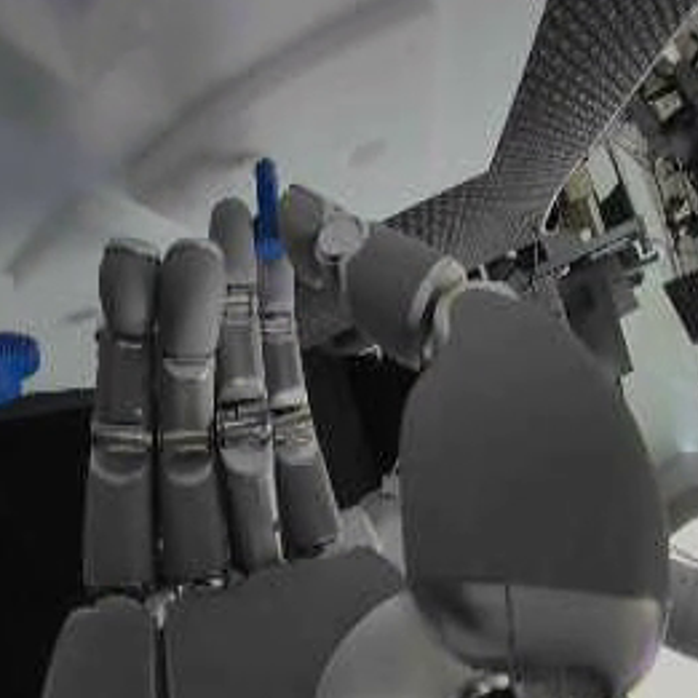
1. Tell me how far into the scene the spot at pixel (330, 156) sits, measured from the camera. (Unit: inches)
5.7in.
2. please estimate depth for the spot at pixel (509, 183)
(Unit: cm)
28.8cm.
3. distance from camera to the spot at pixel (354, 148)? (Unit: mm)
147mm.
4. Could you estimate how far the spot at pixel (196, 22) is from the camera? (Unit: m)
0.070m.
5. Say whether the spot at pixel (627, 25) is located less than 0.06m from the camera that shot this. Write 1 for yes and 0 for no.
0
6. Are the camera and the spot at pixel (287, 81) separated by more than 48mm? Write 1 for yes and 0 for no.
1
